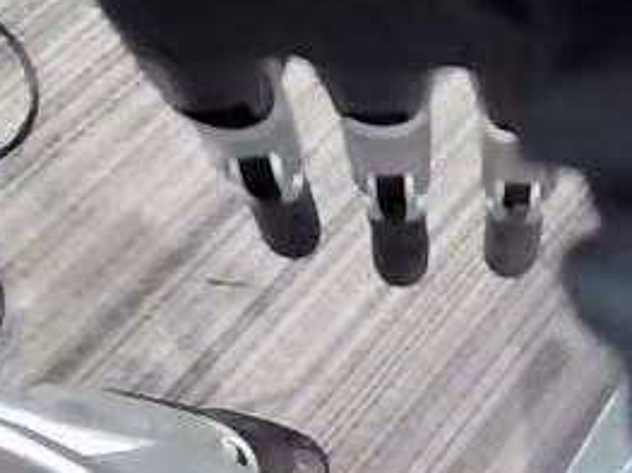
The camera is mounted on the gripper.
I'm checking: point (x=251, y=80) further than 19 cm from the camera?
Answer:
No.
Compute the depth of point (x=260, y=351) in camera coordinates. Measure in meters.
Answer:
~0.614 m.
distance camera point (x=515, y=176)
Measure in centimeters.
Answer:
~14.6 cm.
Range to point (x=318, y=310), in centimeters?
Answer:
~63.1 cm.
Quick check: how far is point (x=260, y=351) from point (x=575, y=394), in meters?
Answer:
~0.286 m.
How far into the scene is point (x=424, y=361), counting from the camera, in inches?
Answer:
~24.7 in.
